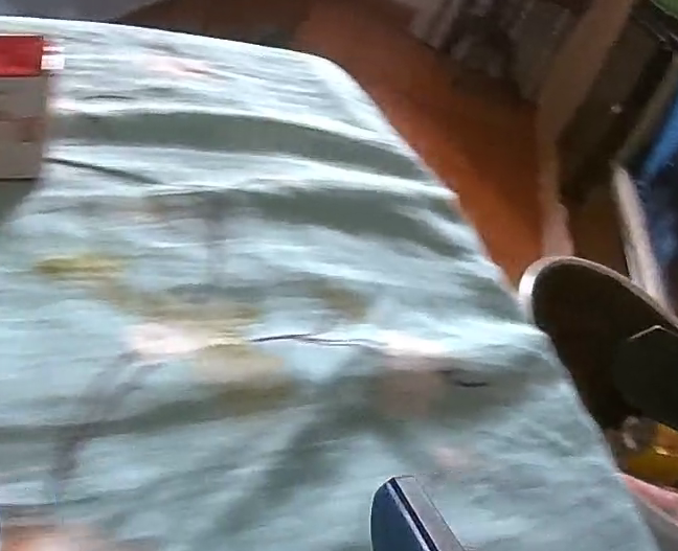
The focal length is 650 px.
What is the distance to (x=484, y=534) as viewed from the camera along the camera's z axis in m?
0.19

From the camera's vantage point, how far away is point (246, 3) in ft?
4.17

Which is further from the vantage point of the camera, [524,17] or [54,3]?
[524,17]

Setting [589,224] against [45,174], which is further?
[589,224]

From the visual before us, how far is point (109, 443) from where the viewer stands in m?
0.16

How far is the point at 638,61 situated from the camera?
1233mm

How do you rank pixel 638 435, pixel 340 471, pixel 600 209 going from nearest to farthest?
pixel 340 471, pixel 638 435, pixel 600 209

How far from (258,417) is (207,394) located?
0.66 inches

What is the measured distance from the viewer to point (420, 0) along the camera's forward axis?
246.1 centimetres

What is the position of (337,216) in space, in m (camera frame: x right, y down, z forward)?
(0.000, -0.025, 0.281)

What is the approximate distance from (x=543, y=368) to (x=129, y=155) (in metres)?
0.20

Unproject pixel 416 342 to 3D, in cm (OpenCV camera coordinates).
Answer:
(2.9, 2.4, 24.0)

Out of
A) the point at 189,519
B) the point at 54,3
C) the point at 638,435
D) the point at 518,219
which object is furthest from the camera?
the point at 518,219

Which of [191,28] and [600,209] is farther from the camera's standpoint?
[600,209]

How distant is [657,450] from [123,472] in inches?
12.87

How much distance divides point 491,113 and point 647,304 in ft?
5.89

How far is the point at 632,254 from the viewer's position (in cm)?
96.9

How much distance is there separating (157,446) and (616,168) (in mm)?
1264

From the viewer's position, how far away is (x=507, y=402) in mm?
242

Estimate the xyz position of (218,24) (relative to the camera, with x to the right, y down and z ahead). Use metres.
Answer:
(-0.218, -0.499, 1.196)

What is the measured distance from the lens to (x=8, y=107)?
0.646ft

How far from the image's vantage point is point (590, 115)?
146.2 centimetres

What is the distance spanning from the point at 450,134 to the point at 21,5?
1402mm
